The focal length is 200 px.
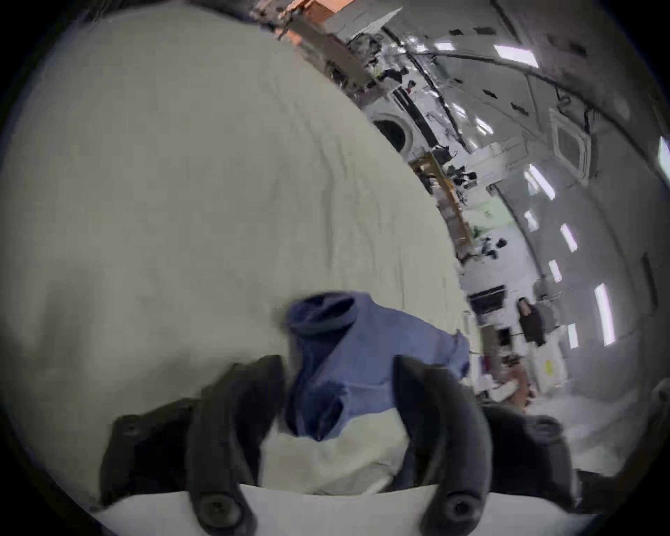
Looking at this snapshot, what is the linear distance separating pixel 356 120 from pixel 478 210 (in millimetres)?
5728

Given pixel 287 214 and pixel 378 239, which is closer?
pixel 287 214

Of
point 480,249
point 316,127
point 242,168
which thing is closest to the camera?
point 242,168

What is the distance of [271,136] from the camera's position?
0.189m

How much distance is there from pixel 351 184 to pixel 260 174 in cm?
18.0

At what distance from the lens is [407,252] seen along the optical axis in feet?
1.370

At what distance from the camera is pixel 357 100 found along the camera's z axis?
117.4cm

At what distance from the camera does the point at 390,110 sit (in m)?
1.073

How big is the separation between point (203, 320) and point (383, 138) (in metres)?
0.971

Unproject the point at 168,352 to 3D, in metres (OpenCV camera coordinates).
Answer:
(-0.092, 0.047, 0.078)

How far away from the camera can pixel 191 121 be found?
0.113m

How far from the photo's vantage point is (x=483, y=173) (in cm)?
499.2

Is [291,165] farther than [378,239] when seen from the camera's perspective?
No

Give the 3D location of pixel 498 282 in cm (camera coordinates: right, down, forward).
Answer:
(410.0, 34.8, 389.3)

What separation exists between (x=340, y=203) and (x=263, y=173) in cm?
11.7

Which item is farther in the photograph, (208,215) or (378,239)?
(378,239)

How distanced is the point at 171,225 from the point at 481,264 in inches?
224.08

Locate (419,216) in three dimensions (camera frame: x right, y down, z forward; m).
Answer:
(0.303, -0.186, 0.659)

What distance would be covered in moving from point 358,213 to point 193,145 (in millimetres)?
232

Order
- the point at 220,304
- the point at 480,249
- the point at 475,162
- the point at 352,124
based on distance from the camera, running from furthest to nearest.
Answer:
the point at 475,162, the point at 480,249, the point at 352,124, the point at 220,304

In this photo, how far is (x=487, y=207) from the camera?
14.322 ft

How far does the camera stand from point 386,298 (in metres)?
0.284

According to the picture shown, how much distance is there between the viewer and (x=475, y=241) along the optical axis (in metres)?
3.716
